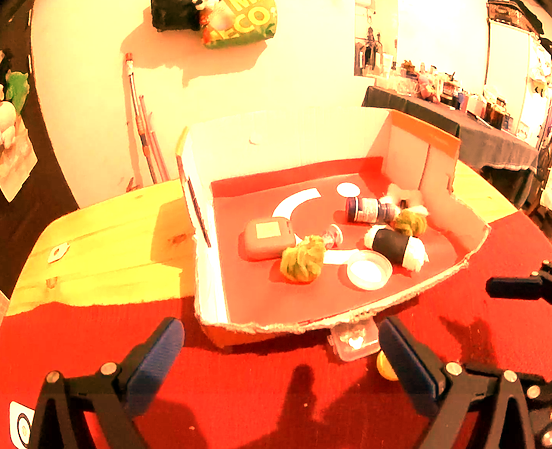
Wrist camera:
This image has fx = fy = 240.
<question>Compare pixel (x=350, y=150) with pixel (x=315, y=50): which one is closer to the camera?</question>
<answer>pixel (x=350, y=150)</answer>
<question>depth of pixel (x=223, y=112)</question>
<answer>109.7 centimetres</answer>
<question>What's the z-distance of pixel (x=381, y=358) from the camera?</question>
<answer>13.6 centimetres</answer>
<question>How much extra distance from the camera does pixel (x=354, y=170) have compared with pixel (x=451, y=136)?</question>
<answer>13.9 centimetres</answer>
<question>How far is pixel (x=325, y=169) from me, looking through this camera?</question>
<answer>32.4 centimetres</answer>
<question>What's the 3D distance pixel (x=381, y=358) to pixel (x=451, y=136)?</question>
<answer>23.6 centimetres</answer>
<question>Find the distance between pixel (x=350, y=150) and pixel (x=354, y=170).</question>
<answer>3.3 centimetres</answer>
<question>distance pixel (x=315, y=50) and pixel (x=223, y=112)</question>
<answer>58.2 centimetres</answer>
